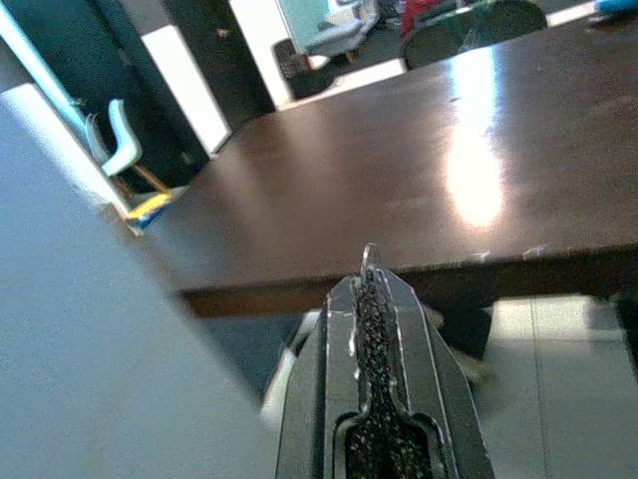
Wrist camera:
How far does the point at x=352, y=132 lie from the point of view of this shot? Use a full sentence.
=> In camera coordinates, the point at x=352, y=132 has a depth of 82.4 centimetres.
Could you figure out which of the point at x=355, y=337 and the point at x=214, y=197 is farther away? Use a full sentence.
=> Of the two, the point at x=355, y=337 and the point at x=214, y=197, the farther is the point at x=214, y=197.
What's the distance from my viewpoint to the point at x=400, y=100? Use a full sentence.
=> From where the picture was taken, the point at x=400, y=100 is about 84.4 centimetres away.
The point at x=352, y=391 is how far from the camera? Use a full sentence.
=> In this image, the depth of the point at x=352, y=391 is roughly 6.9 centimetres.
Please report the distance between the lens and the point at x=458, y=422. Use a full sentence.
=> The camera depth at the point at x=458, y=422 is 6.5 centimetres.
